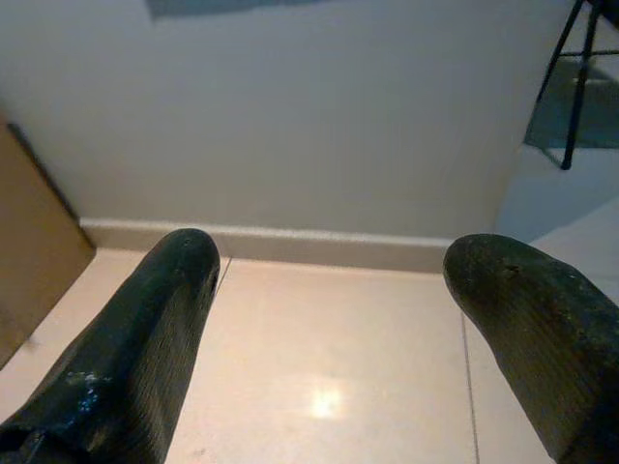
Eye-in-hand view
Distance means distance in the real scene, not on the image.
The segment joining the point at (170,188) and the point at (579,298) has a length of 0.88 metres.
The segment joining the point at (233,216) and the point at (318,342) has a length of 0.34 metres.
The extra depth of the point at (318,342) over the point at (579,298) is 0.72 metres.
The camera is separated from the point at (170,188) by 0.87 metres.
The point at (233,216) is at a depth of 0.89 metres.
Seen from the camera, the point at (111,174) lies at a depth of 0.88 metres.
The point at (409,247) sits 0.83 metres from the camera.
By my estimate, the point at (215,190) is 0.85 metres from the camera.
